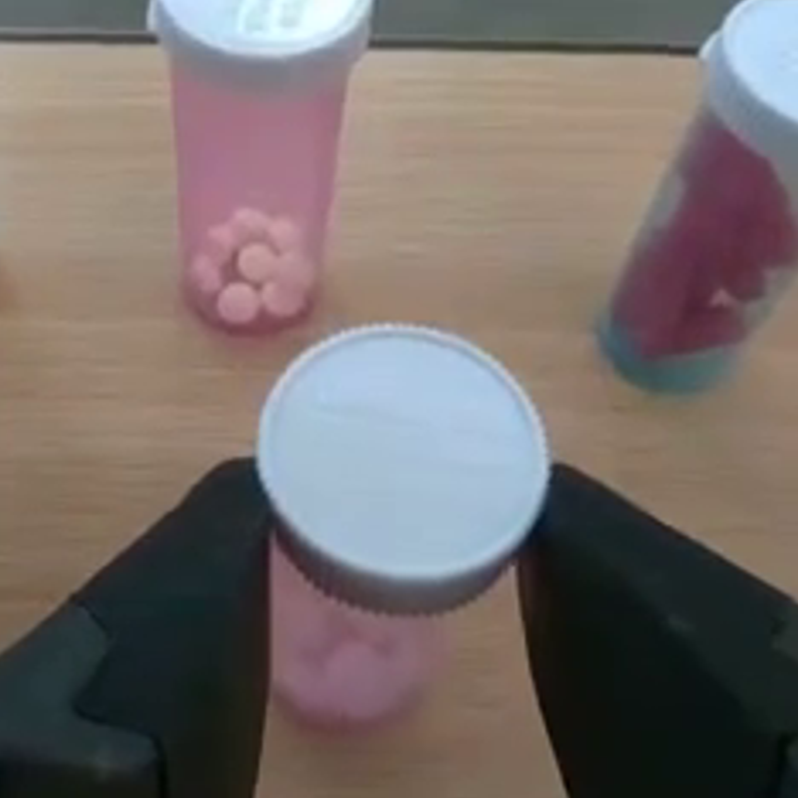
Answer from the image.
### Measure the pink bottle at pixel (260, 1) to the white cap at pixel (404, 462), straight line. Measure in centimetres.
6.3

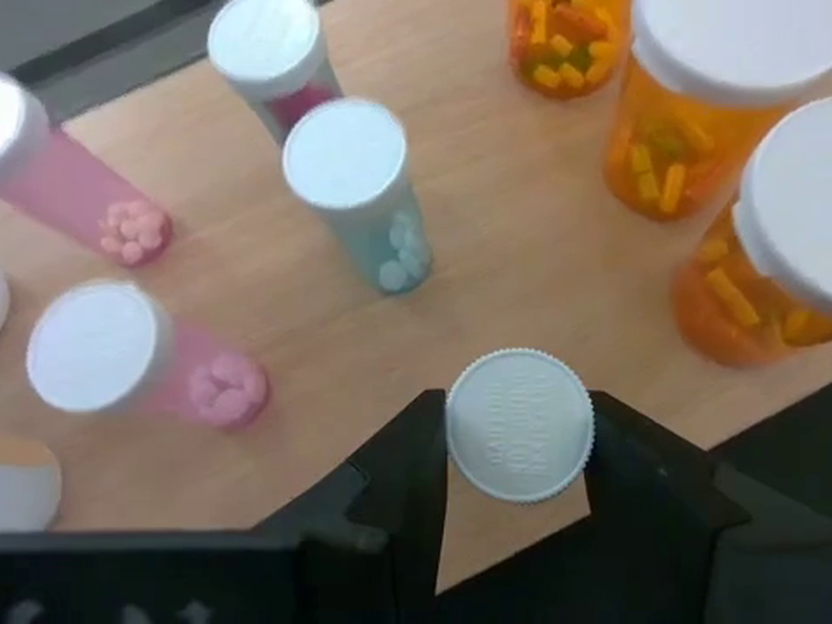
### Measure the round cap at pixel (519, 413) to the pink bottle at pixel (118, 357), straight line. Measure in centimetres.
7.6

